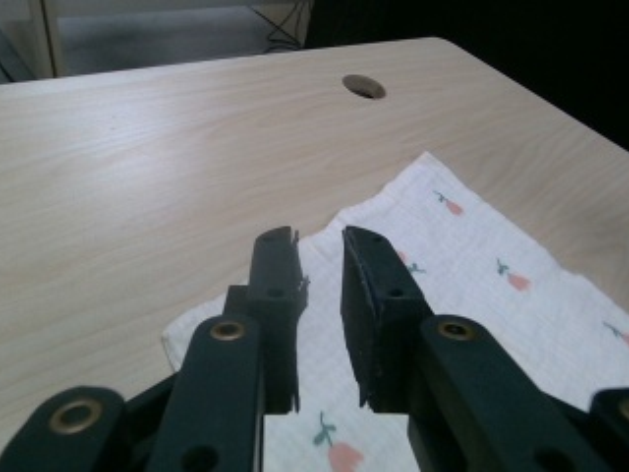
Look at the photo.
Q1. Where along the depth axis is the surface at (250,44), counting from the camera?
A1. The camera is 1.95 meters from the surface at (250,44).

Q2. Tell me if the surface at (38,221) is beyond 0.5 meters from the camera. Reply YES or NO.
A2. NO

Q3. Distance from camera to the surface at (464,99): does it exceed 0.9 meters? Reply YES or NO.
A3. NO

Q4. How much is the distance from the surface at (38,221) to the surface at (250,44)?
A4. I'd say 1.93 meters.

Q5. Depth estimate for the surface at (77,73), please.
A5. Somewhere near 1.45 meters.

